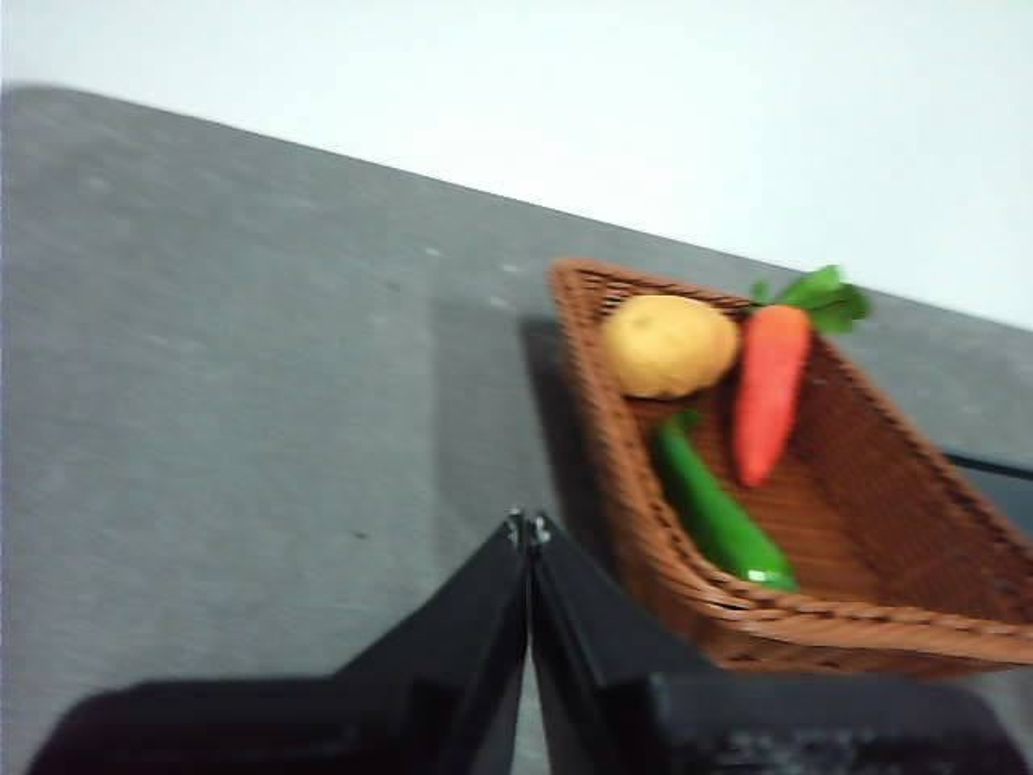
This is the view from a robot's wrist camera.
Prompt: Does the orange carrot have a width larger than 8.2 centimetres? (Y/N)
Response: N

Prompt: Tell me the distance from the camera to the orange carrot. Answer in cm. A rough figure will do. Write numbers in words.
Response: forty-three centimetres

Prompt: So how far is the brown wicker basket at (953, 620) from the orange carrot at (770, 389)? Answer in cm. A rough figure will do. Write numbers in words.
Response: eighteen centimetres

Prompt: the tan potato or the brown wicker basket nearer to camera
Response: the brown wicker basket

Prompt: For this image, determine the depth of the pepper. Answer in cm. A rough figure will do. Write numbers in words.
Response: thirty-two centimetres

